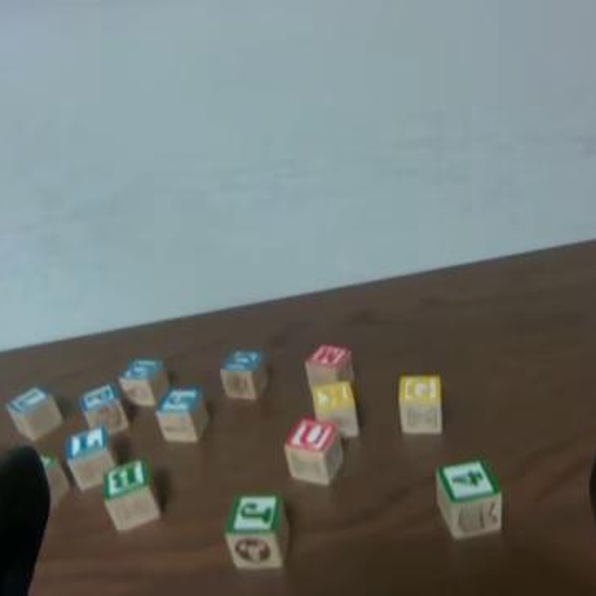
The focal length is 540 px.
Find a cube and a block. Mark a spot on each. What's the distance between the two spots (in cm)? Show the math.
Cube: pixel (315, 444), depth ≈ 36.9 cm
Block: pixel (469, 489), depth ≈ 31.5 cm
Difference in the image plane ≈ 9.1 cm
Depth difference = 36.9 − 31.5 = 5.4 cm
Distance = √(difference in the image plane² + depth difference²) = √(9.1² + 5.4²) = 10.6 cm
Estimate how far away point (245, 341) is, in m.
0.566
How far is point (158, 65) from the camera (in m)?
0.523
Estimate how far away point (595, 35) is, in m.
0.551
